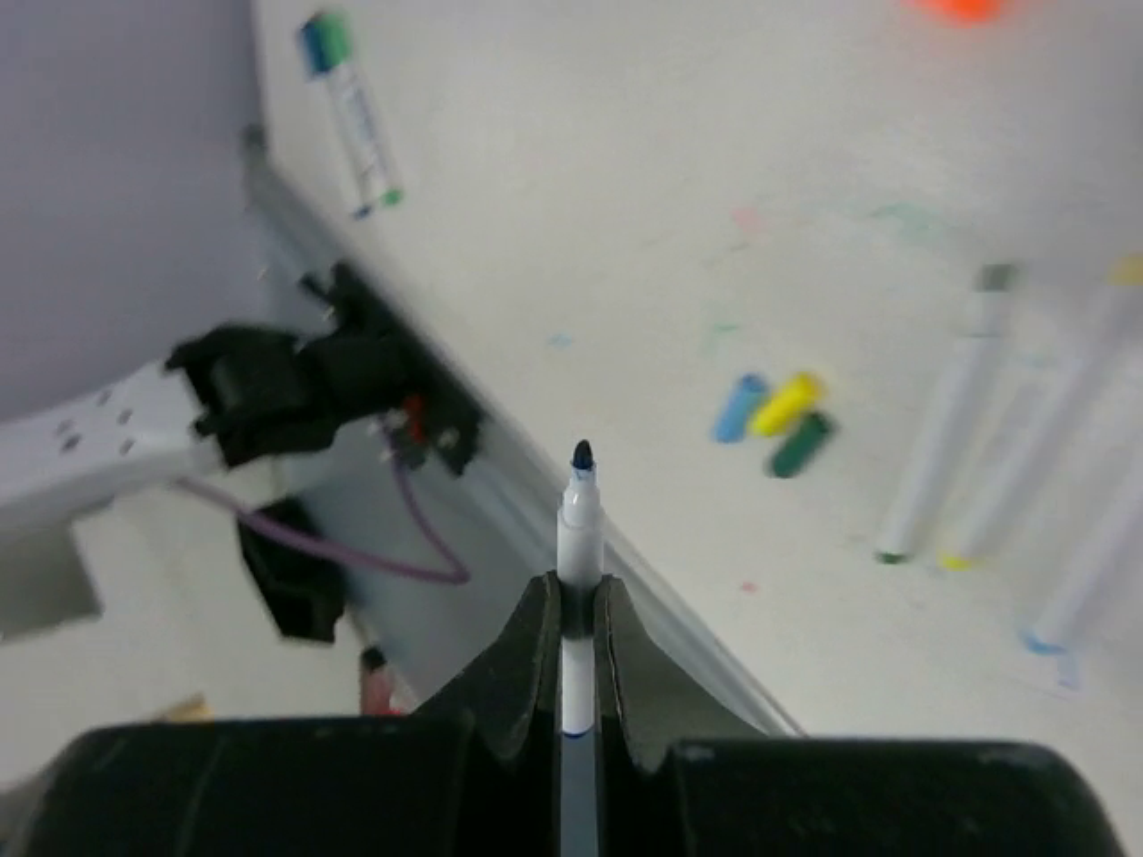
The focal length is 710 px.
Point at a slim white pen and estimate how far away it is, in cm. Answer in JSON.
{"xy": [961, 391], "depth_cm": 21.6}
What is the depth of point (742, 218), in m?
0.265
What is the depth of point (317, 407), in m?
0.457
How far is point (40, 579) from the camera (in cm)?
98.9
